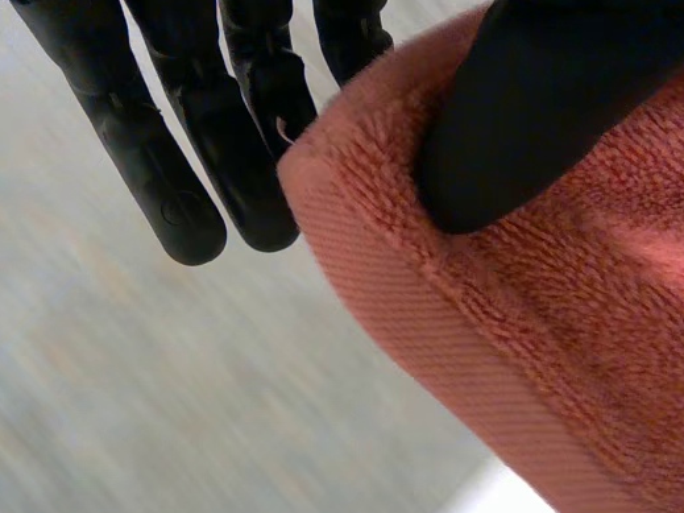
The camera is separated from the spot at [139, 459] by 518 millimeters.
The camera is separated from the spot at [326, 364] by 556 millimeters.
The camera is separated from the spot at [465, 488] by 571 millimeters.
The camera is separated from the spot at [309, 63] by 580 millimeters.
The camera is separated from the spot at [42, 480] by 502 millimeters.
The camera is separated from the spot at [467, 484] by 571 millimeters.
